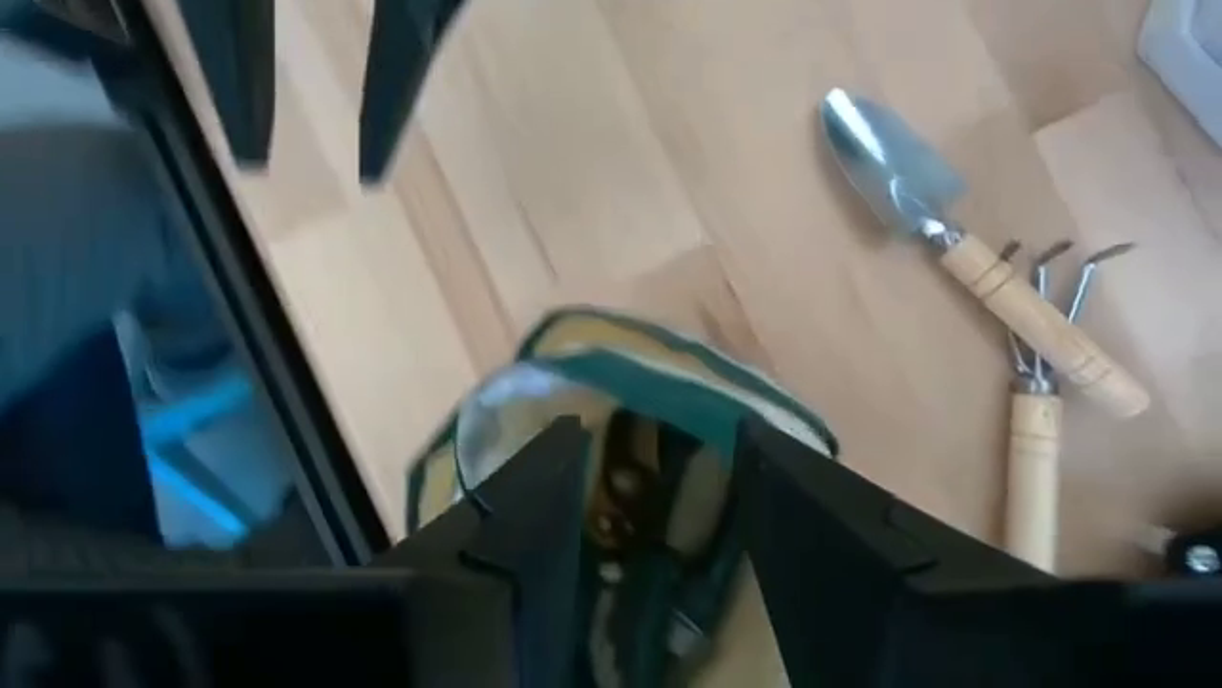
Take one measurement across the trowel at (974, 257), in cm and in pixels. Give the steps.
Physical size: about 17.0 cm
Edges: (826, 98), (1121, 415)
Size in the image = sqrt((1121 - 826)^2 + (415 - 98)^2) = 433 px
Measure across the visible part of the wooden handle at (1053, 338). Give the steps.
Physical size: about 9.1 cm
Edges: (953, 247), (1137, 414)
Size in the image = sqrt((1137 - 953)^2 + (414 - 247)^2) = 248 px
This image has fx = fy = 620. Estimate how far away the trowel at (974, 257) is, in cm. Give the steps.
Depth = focal length * physical size / size in the image = 620 * 17.0 / 433 = 24.3 cm
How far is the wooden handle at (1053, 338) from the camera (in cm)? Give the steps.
Depth = focal length * physical size / size in the image = 620 * 9.1 / 248 = 22.8 cm
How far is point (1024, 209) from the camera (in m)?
0.261
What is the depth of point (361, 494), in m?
0.289
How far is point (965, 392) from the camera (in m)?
0.264
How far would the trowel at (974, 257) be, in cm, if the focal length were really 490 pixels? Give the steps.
Depth = focal length * physical size / size in the image = 490 * 17.0 / 433 = 19.2 cm
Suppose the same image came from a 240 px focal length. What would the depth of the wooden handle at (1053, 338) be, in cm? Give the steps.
Depth = focal length * physical size / size in the image = 240 * 9.1 / 248 = 8.8 cm
